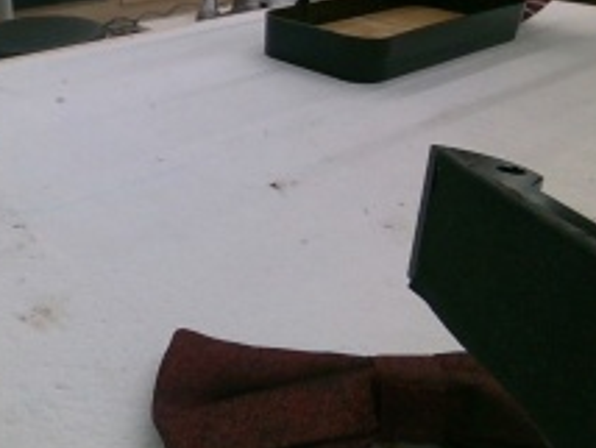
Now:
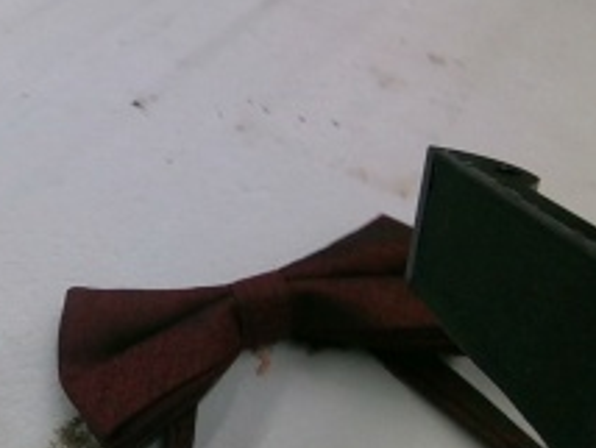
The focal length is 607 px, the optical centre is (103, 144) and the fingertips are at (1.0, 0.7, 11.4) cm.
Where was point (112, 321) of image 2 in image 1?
[224, 367]
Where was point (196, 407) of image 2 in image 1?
out of view
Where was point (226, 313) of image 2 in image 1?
[364, 382]
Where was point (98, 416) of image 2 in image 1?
out of view
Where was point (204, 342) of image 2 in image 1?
[333, 406]
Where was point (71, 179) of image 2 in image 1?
[194, 237]
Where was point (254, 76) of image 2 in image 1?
[408, 183]
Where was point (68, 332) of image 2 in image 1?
[170, 369]
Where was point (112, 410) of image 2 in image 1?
out of view
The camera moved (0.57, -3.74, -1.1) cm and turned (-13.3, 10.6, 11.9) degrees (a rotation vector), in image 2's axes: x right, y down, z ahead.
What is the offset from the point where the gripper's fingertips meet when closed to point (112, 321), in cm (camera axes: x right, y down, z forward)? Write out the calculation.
In image 1: (224, 367)
Lens distortion: small
Without the rotation = (224, 367) rotated by (13.3, -10.6, -11.9) degrees = (133, 199)
Parallax in y = 199 - 321 = -122 px
Pixels from centre = 199 - 144 = 55 px
Depth = (focal length * move down - pixels from centre * move ahead) / parallax = (607 * (-3.74) - 55 * (-1.1)) / (-122) = (-2270.18 - (-60.5)) / (-122) = -2209.68 / (-122) = 18.1 cm
Right of the camera = (x - centre x) * depth / focal length = (112 - 103) * 18.1 / 607 = 0.3 cm
Down from the camera = (y - centre y) * depth / focal length = (321 - 144) * 18.1 / 607 = 5.3 cm
From the fingertips = (right, down, depth) - fingertips = (0.3, 5.3, 18.1) - (1.0, 0.7, 11.4) = (-0.7, 4.6, 6.7) cm
Between the fingers? no
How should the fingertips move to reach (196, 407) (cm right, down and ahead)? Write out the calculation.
In image 1: out of view, so can't triangulate
Estimated depth ≈ 16.5 cm
Right of the camera = (x - centre x) * depth / focal length = (196 - 103) * 16.5 / 607 = 2.5 cm
Down from the camera = (y - centre y) * depth / focal length = (407 - 144) * 16.5 / 607 = 7.1 cm
From the fingertips = (right, down, depth) - fingertips = (2.5, 7.1, 16.5) - (1.0, 0.7, 11.4) = (1.5, 6.4, 5.1) cm
Between the fingers? no
